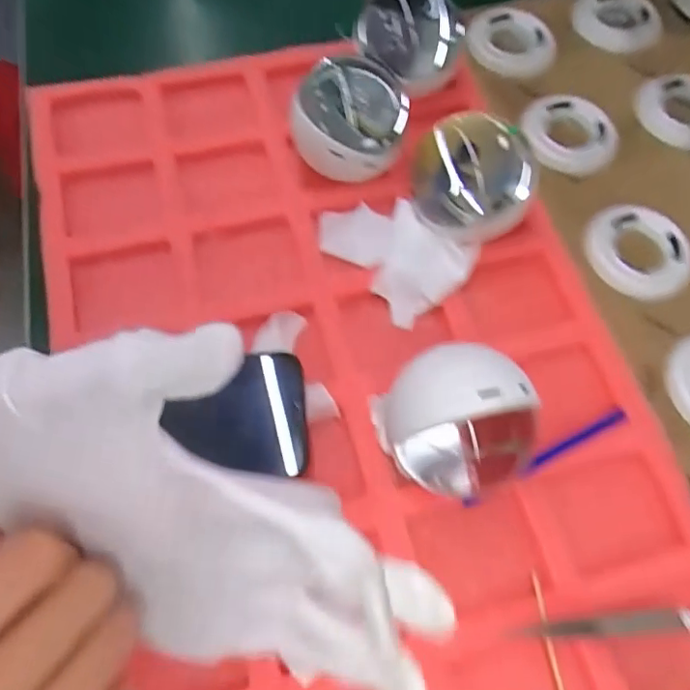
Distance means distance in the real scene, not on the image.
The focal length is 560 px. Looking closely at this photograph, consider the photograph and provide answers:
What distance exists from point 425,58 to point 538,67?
171 mm

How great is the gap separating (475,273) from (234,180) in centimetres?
18.0

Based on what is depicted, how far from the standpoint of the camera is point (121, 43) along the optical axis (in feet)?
2.581

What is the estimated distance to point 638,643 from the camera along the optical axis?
0.903 feet

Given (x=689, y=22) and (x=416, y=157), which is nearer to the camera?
(x=416, y=157)

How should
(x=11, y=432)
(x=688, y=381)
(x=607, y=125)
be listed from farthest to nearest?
(x=607, y=125) > (x=688, y=381) > (x=11, y=432)

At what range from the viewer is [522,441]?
29.6cm

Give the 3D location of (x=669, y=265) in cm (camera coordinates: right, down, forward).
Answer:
(21.9, -5.4, 38.0)

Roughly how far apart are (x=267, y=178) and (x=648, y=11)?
1.251 feet

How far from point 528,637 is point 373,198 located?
0.281 meters

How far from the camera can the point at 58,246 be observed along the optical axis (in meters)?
0.361

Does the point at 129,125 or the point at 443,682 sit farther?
the point at 129,125

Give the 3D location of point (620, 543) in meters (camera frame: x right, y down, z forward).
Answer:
(0.146, 0.105, 0.298)

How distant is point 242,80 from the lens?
0.429 m

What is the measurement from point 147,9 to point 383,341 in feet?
1.986

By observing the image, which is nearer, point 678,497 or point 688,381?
point 678,497

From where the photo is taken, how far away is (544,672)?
0.269 m

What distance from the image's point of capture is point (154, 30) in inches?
28.61

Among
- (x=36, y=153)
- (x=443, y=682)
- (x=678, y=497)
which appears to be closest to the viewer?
(x=443, y=682)

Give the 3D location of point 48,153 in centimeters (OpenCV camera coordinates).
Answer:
(-20.9, -13.6, 39.8)

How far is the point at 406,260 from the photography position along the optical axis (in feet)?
1.172

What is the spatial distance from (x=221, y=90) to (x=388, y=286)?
0.687 ft

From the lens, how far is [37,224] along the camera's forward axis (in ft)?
1.224
